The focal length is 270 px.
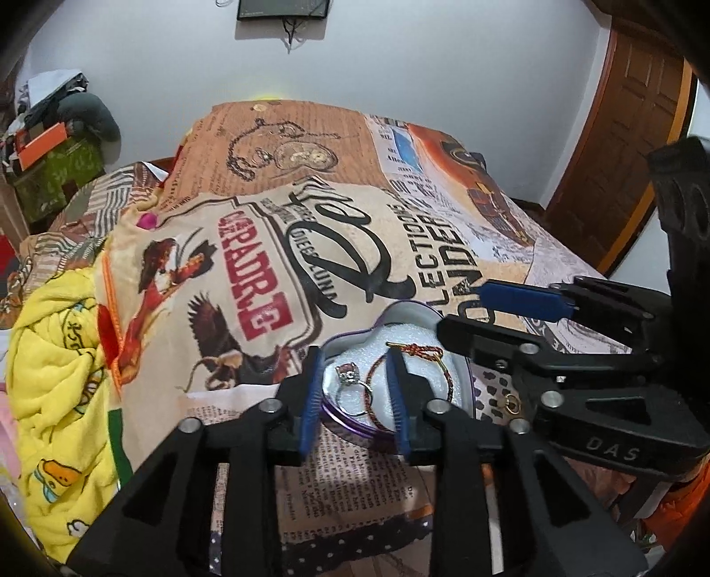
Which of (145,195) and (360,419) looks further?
(145,195)

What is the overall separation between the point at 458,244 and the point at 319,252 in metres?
0.151

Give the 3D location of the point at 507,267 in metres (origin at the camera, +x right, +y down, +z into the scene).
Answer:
(0.174, -0.022, 0.280)

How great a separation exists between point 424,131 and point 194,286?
0.726m

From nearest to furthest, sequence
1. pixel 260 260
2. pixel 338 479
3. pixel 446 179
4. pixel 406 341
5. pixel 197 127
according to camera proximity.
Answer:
pixel 338 479
pixel 406 341
pixel 260 260
pixel 197 127
pixel 446 179

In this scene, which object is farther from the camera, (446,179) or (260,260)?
(446,179)

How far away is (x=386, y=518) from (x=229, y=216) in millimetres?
383

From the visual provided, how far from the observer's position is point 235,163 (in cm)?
42.7

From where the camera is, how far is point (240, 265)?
218mm

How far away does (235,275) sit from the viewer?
0.695 feet

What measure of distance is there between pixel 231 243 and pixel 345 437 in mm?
198

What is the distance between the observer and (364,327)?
210mm

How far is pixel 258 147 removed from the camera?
47.2 centimetres

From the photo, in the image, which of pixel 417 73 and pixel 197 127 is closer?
pixel 197 127

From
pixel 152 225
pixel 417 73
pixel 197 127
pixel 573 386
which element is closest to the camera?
pixel 573 386

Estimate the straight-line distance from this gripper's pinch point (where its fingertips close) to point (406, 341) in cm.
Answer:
5.8

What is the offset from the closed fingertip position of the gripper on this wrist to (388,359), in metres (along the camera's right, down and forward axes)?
(0.014, -0.004, -0.020)

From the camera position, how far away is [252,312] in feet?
0.616

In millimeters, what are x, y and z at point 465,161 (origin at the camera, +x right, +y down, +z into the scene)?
(294, -337, 639)

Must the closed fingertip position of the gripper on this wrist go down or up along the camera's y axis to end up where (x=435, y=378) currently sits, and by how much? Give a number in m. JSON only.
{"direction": "down", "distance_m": 0.024}

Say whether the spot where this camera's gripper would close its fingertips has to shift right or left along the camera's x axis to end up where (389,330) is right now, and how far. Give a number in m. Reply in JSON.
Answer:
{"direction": "right", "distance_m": 0.023}

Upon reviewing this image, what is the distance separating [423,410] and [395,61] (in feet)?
4.888

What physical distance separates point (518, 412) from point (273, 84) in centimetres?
145.0

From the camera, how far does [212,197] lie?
36.8 centimetres

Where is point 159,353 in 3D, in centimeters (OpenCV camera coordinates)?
(-16.8, 5.7, 18.2)

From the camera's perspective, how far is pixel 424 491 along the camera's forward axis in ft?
0.407

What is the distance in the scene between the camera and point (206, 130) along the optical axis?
0.431 m
